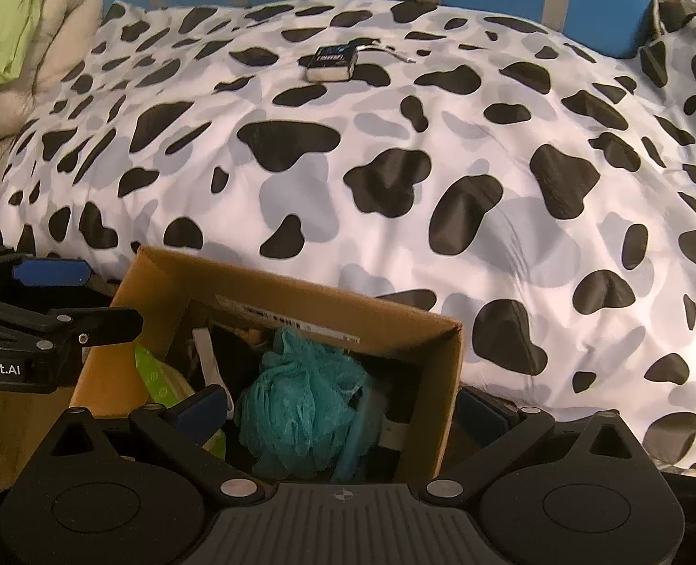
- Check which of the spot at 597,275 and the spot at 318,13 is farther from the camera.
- the spot at 318,13
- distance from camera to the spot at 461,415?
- ~11.5cm
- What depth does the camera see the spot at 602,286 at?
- ~21.7cm
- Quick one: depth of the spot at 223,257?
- ~28.7cm
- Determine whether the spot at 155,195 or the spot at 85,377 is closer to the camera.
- the spot at 85,377
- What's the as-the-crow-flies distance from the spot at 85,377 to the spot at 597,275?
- ~40.2cm
